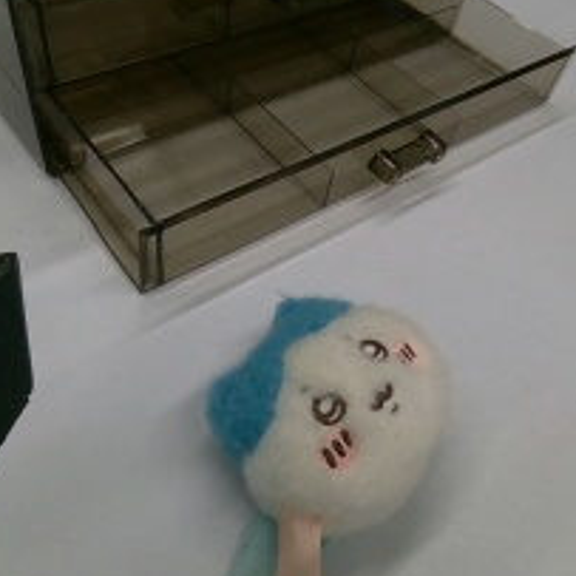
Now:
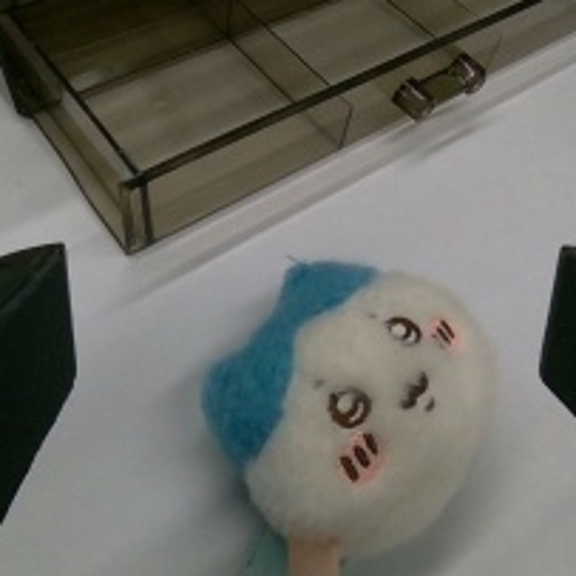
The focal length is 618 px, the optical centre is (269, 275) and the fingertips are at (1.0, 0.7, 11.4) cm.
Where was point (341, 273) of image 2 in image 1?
[323, 305]
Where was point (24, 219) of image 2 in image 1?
[50, 263]
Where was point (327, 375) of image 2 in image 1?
[311, 383]
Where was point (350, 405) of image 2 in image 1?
[329, 407]
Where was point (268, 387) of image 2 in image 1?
[262, 393]
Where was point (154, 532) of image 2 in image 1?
[164, 521]
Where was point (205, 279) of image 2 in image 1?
[208, 314]
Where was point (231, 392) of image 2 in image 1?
[232, 399]
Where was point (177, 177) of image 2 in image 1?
[186, 227]
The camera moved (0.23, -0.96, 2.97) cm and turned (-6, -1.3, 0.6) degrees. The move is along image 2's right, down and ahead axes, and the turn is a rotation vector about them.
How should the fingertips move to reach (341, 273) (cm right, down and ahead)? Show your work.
Match in image 1: (323, 305)
Lens distortion: small
Without the rotation = (323, 305) rotated by (6, 1.3, -0.6) degrees = (337, 240)
Parallax in y = 240 - 273 = -33 px
Pixels from centre = 240 - 275 = -35 px
Depth = (focal length * move down - pixels from centre * move ahead) / parallax = (618 * (-0.96) - (-35) * 2.97) / (-33) = (-593.28 - (-103.95)) / (-33) = -489.33 / (-33) = 14.8 cm
Right of the camera = (x - centre x) * depth / focal length = (341 - 269) * 14.8 / 618 = 1.7 cm
Down from the camera = (y - centre y) * depth / focal length = (273 - 275) * 14.8 / 618 = 0.0 cm
From the fingertips = (right, down, depth) - fingertips = (1.7, 0.0, 14.8) - (1.0, 0.7, 11.4) = (0.7, -0.7, 3.4) cm
If I closed now, would that point be between the fingertips? no
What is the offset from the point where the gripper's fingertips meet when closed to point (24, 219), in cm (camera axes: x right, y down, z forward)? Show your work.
Match in image 1: (50, 263)
Lens distortion: small
Without the rotation = (50, 263) rotated by (6, 1.3, -0.6) degrees = (64, 200)
Parallax in x = 64 - 24 = 40 px
Pixels from centre = 64 - 269 = -205 px
Depth = (focal length * move right - pixels from centre * move ahead) / parallax = (618 * 0.23 - (-205) * 2.97) / 40 = (142.14 - (-608.85)) / 40 = 750.99 / 40 = 18.8 cm
Right of the camera = (x - centre x) * depth / focal length = (24 - 269) * 18.8 / 618 = -7.5 cm
Down from the camera = (y - centre y) * depth / focal length = (219 - 275) * 18.8 / 618 = -1.7 cm
From the fingertips = (right, down, depth) - fingertips = (-7.5, -1.7, 18.8) - (1.0, 0.7, 11.4) = (-8.5, -2.4, 7.4) cm
If I closed now, would that point be between the fingertips? no
